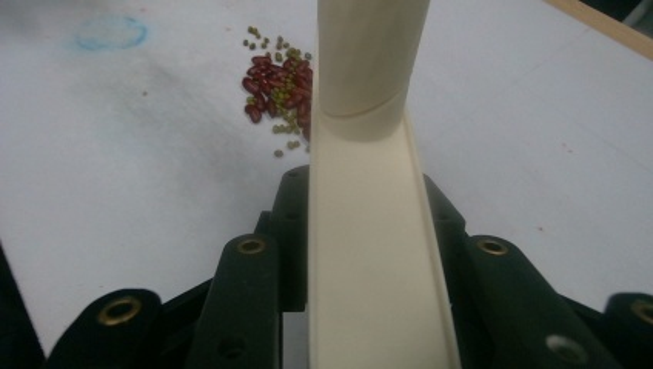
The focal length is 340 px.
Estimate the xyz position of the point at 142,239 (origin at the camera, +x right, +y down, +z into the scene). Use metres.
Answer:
(-0.093, 0.028, 0.169)

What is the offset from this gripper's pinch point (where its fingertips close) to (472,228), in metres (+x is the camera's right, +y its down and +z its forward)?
(0.077, 0.019, 0.083)

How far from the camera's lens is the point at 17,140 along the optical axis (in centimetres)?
19.3

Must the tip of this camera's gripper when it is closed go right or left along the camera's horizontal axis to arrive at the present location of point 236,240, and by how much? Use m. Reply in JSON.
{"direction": "left", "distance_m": 0.029}

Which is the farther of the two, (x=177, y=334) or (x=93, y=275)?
(x=93, y=275)

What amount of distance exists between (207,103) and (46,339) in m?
0.15

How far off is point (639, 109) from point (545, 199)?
0.499 ft

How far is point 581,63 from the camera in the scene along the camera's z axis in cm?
30.4

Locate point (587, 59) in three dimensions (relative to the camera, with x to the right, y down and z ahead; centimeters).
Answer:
(24.4, -11.7, 30.9)

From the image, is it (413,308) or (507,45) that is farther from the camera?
(507,45)

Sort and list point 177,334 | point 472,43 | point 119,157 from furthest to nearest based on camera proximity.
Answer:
1. point 472,43
2. point 119,157
3. point 177,334

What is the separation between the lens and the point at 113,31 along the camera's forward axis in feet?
0.83

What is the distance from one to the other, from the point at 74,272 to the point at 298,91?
0.17m

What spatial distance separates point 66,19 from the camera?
25.6 centimetres

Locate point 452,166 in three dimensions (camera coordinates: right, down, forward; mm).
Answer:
(82, -11, 219)

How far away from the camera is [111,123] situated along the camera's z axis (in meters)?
0.21

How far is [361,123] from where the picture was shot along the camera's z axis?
0.309ft

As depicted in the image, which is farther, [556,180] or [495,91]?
[495,91]

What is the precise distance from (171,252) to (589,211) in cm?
25.0

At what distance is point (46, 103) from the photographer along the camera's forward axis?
20.9cm

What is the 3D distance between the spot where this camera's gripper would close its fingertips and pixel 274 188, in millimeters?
90

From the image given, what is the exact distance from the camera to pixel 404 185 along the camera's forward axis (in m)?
0.09

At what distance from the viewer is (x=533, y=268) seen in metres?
0.07

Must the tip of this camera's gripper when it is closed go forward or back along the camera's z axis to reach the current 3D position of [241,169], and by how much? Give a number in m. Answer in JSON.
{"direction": "forward", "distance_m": 0.086}

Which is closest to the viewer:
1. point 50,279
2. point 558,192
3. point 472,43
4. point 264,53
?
point 50,279

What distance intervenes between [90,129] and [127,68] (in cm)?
5.8

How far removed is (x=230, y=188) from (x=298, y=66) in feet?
0.38
